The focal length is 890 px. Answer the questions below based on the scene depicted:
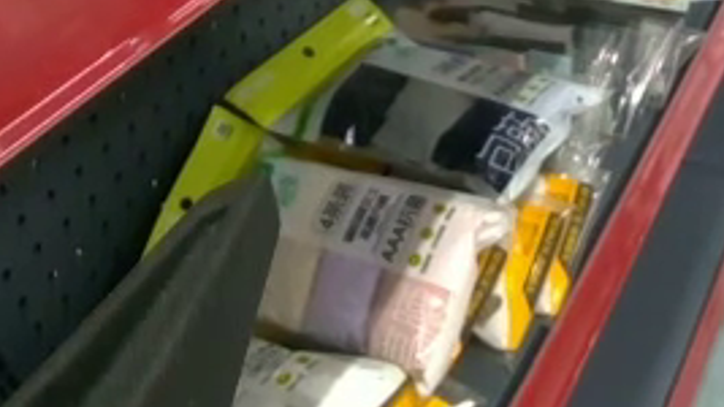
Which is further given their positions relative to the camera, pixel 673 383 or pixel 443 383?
pixel 673 383

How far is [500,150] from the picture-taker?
0.585 meters

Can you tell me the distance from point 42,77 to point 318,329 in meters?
0.418

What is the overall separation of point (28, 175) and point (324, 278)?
19.2 centimetres

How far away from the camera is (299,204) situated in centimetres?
61.1

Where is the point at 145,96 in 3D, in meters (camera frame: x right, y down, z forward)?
(-0.143, -0.073, 0.668)

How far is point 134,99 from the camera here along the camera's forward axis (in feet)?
2.171

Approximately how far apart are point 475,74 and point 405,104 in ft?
0.190

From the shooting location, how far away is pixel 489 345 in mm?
582

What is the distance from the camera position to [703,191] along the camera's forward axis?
3.844ft

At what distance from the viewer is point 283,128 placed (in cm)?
66.5

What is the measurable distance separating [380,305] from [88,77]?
1.297ft

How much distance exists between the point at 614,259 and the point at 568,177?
0.082m

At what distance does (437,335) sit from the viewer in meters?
0.543

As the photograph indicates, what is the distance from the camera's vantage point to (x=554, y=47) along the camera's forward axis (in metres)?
0.754

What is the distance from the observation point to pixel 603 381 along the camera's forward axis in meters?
0.972

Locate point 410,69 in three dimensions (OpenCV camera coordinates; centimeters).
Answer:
(3.9, -9.7, 66.5)

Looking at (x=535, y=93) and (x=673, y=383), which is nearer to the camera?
(x=535, y=93)

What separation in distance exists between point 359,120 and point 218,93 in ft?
0.438

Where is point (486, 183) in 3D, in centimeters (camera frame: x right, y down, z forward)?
(8.3, -1.3, 57.8)
